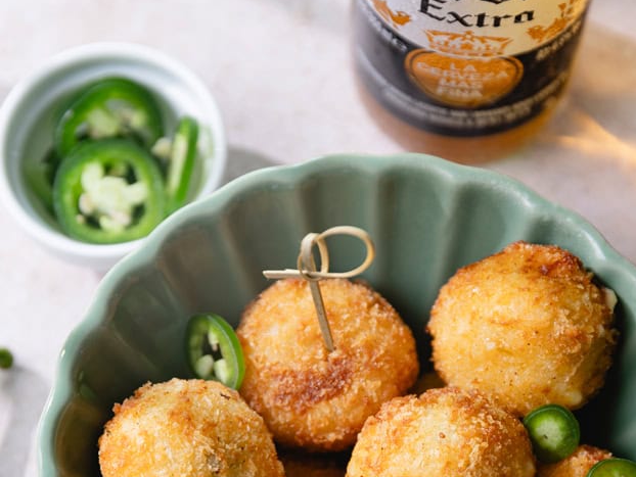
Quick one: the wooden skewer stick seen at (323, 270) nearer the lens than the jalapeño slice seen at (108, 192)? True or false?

true

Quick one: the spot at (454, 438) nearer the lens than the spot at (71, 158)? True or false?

true

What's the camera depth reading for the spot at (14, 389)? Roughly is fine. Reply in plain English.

The spot at (14, 389) has a depth from the camera of 51 centimeters.

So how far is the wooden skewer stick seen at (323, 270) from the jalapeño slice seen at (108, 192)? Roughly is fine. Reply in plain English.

The distance of the wooden skewer stick seen at (323, 270) from the jalapeño slice seen at (108, 192) is about 12 centimeters.

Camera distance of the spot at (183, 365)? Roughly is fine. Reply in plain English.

The camera is separated from the spot at (183, 365) by 45 centimeters.

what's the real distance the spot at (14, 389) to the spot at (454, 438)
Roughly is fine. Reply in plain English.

distance from the spot at (14, 389) to the spot at (454, 438) is roughly 17 centimeters

